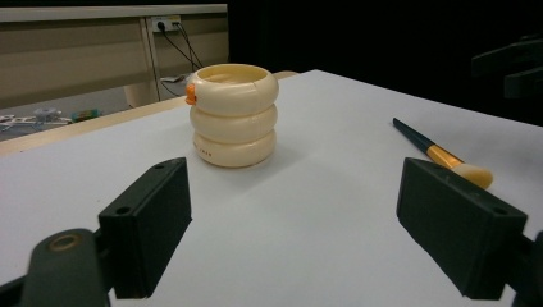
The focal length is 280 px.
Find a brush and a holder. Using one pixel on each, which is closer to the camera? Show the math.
Brush: at (441, 154), depth ≈ 34.1 cm
Holder: at (233, 115), depth ≈ 28.8 cm
Depths: 28.8 < 34.1
Closer to the camera: holder
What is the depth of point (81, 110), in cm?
205.7
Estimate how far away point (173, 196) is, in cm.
8.6
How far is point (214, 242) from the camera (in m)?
0.233
